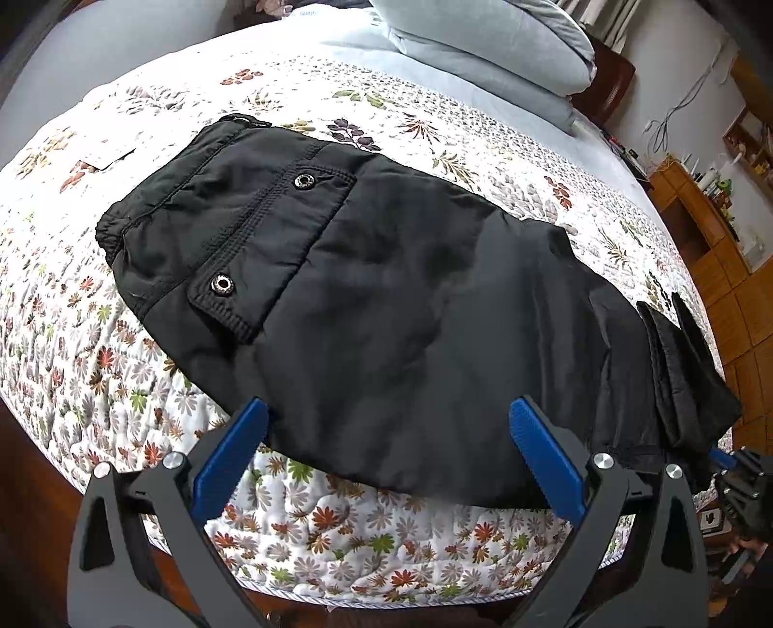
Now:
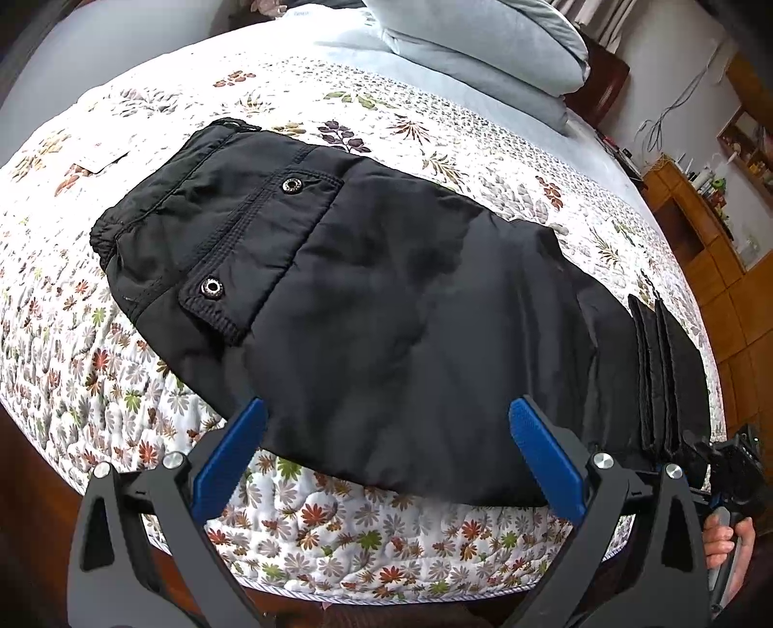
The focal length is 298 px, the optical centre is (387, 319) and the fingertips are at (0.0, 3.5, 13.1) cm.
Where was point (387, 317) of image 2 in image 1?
[400, 314]
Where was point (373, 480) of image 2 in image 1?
[386, 483]
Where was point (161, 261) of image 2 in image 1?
[169, 257]
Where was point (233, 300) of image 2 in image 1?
[244, 298]
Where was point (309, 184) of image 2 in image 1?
[322, 180]
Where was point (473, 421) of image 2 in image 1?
[488, 420]
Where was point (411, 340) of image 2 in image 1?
[426, 339]
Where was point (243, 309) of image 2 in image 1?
[254, 307]
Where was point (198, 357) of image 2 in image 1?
[208, 356]
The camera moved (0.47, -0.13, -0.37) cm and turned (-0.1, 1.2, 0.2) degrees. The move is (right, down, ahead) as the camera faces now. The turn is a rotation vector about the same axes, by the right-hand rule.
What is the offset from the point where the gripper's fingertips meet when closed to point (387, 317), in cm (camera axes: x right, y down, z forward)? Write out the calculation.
Match in image 1: (400, 314)
Lens distortion: small
With the camera's turn undone = (400, 314) rotated by (0.1, -1.2, -0.2) degrees = (394, 313)
Shift in x = 394 - 387 = 7 px, too small to triangulate
Depth by eye: about 17.2 cm
Right of the camera = (x - centre x) * depth / focal length = (387 - 387) * 17.2 / 298 = 0.0 cm
Down from the camera = (y - centre y) * depth / focal length = (317 - 319) * 17.2 / 298 = -0.1 cm
From the fingertips = (right, down, depth) - fingertips = (0.0, -0.1, 17.2) - (0.0, 3.5, 13.1) = (0.0, -3.6, 4.1) cm
If I closed now, would that point be between the fingertips? no
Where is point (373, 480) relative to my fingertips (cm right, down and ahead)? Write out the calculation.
Match in image 1: (386, 483)
Lens distortion: too large to triangulate
Depth by eye: about 13.0 cm
Right of the camera: about -0.7 cm
Down from the camera: about 7.8 cm
From the fingertips = (right, down, depth) - fingertips = (-0.7, 7.8, 13.0) - (0.0, 3.5, 13.1) = (-0.7, 4.3, -0.1) cm
If I closed now, would that point be between the fingertips? no
